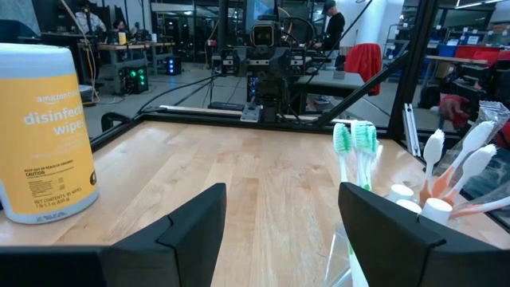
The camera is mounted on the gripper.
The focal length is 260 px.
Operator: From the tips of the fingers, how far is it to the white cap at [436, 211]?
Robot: ~224mm
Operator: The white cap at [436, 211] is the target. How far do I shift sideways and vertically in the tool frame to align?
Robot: right by 166mm, down by 91mm
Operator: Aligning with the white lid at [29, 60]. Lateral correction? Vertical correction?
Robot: left by 252mm, up by 48mm
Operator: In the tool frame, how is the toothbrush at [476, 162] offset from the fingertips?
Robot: right by 183mm, down by 35mm, forward by 111mm
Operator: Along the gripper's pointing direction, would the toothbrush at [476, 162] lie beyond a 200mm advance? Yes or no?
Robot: no
